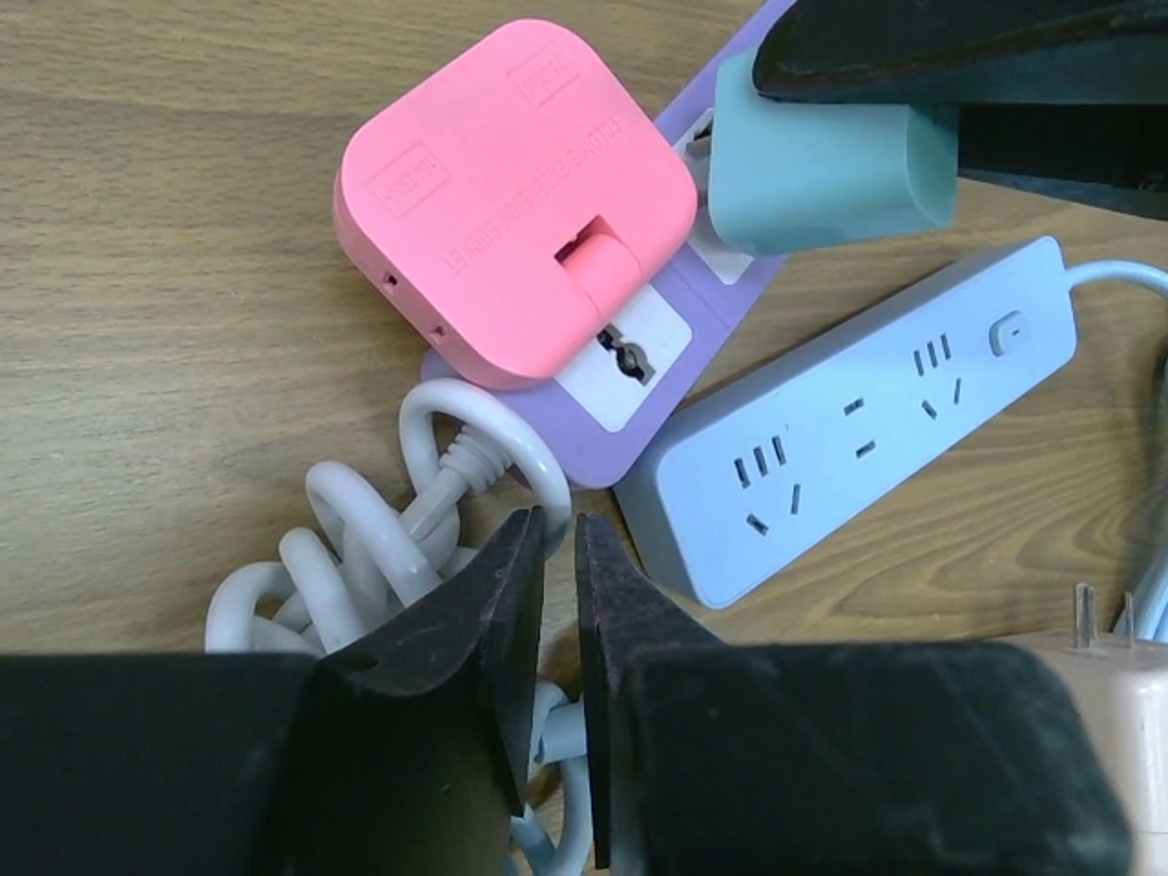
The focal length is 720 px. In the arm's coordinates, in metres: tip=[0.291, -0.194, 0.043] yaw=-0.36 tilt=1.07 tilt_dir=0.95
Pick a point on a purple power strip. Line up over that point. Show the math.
Purple power strip: at (594, 451)
Spot straight below the gripper: (560, 525)
Gap right in the image ≈ 0.009 m
Gap up in the image ≈ 0.016 m
Image right, in the arm's axes = (cos(yaw), sin(yaw)) = (cos(-0.36), sin(-0.36)) = (0.936, -0.352)
Image up, in the arm's axes = (-sin(yaw), cos(yaw)) = (0.352, 0.936)
Move = gap right × image right + gap up × image up = 0.009 × (0.936, -0.352) + 0.016 × (0.352, 0.936) = (0.014, 0.012) m
Goal = tip + move = (0.291, -0.194) + (0.014, 0.012) = (0.305, -0.182) m
Distance to move = √(0.014² + 0.012²) = 0.018 m
Lined up before the move (within 0.02 m)? 0.018 < 0.02, so yes
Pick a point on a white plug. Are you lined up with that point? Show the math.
White plug: at (1114, 674)
Spot straight below the gripper: (560, 525)
Gap right in the image ≈ 0.166 m
Gap up in the image ≈ -0.042 m
Image right, in the arm's axes = (cos(yaw), sin(yaw)) = (cos(-0.36), sin(-0.36)) = (0.936, -0.352)
Image up, in the arm's axes = (-sin(yaw), cos(yaw)) = (0.352, 0.936)
Move = gap right × image right + gap up × image up = 0.166 × (0.936, -0.352) + (-0.042) × (0.352, 0.936) = (0.141, -0.098) m
Goal = tip + move = (0.291, -0.194) + (0.141, -0.098) = (0.432, -0.292) m
Distance to move = √(0.141² + (-0.098)²) = 0.172 m
Lined up (within 0.02 m)? 0.172 ≥ 0.02, so no
